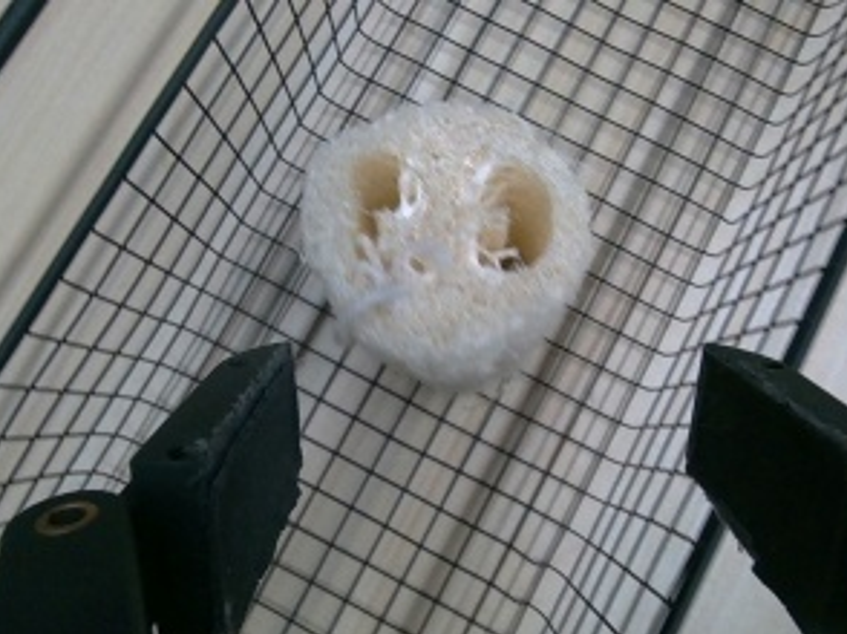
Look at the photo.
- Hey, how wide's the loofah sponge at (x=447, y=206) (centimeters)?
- 6.1 cm
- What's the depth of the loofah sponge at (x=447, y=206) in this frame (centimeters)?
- 12.9 cm
